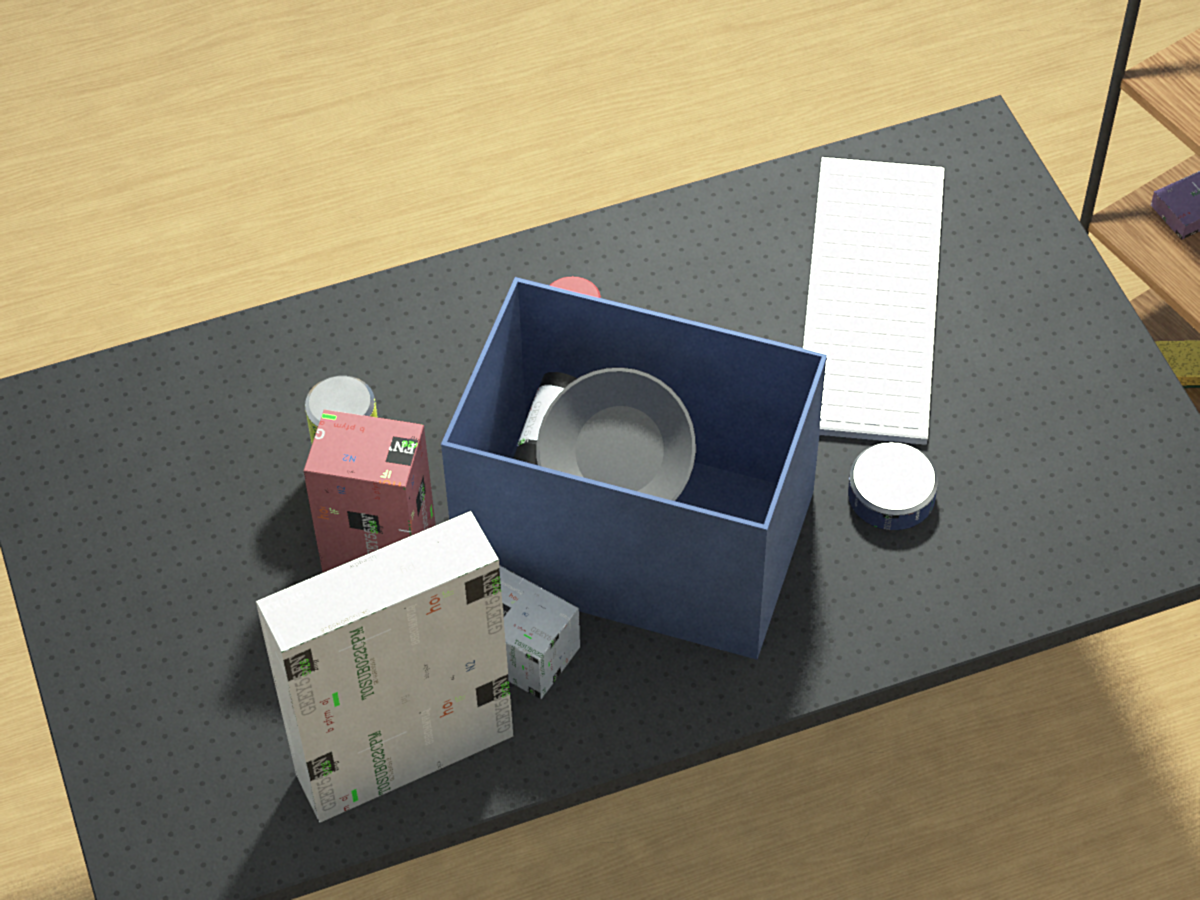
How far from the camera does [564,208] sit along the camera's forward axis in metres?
3.700

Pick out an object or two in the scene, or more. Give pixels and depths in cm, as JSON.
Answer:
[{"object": "plate", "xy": [620, 433], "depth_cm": 233.5}]

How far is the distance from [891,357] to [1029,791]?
2.714ft

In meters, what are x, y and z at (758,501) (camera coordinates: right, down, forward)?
(0.154, 0.050, 2.458)

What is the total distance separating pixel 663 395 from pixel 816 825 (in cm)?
97.3

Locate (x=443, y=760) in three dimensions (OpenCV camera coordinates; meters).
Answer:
(-0.142, 0.281, 2.286)

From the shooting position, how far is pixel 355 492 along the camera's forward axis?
228.9 centimetres

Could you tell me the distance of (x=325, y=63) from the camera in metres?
3.876

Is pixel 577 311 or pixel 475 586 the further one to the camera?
pixel 577 311

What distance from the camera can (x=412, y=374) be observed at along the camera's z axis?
2.557 m

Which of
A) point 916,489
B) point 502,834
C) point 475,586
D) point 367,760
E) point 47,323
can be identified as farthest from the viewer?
point 47,323

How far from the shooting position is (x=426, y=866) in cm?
309.0

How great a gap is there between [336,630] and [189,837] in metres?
0.338

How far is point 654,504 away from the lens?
86.76 inches

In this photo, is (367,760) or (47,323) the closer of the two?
(367,760)

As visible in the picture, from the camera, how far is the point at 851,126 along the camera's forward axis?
3.787 metres

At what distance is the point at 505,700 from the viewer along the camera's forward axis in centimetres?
225.6

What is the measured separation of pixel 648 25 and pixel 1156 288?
3.381 feet
